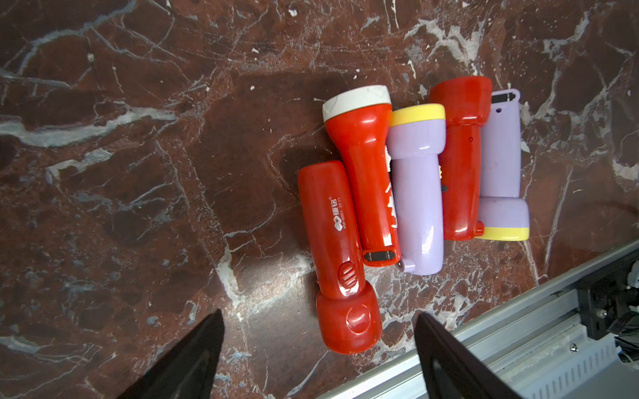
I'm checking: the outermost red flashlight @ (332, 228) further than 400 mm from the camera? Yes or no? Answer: no
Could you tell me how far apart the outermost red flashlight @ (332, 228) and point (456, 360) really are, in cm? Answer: roughly 9.0 cm
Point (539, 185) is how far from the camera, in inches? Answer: roughly 9.8 in
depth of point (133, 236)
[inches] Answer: roughly 5.9 in
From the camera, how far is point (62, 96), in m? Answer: roughly 0.138 m
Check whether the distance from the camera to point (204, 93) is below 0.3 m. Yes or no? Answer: yes
